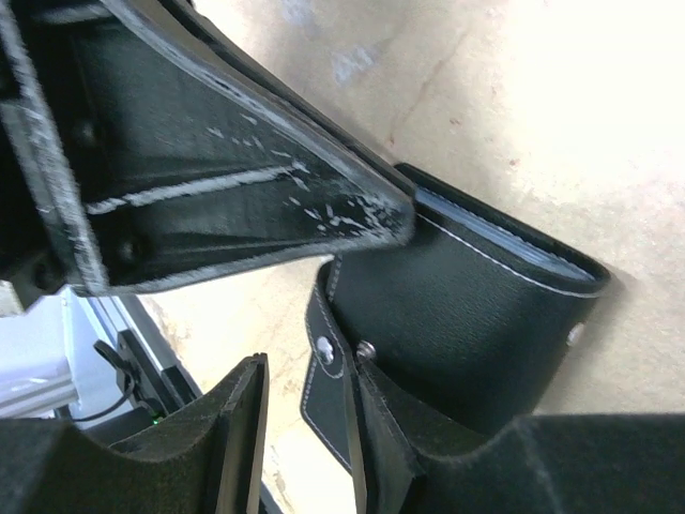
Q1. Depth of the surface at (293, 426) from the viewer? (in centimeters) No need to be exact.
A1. That's 25 cm.

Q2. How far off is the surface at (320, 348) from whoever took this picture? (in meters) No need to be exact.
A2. It's 0.17 m away.

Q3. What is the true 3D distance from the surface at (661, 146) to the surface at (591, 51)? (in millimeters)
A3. 27 mm

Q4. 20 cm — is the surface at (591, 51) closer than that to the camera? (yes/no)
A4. yes

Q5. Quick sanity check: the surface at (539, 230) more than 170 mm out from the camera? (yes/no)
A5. no

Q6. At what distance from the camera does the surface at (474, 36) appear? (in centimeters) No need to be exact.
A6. That's 13 cm.

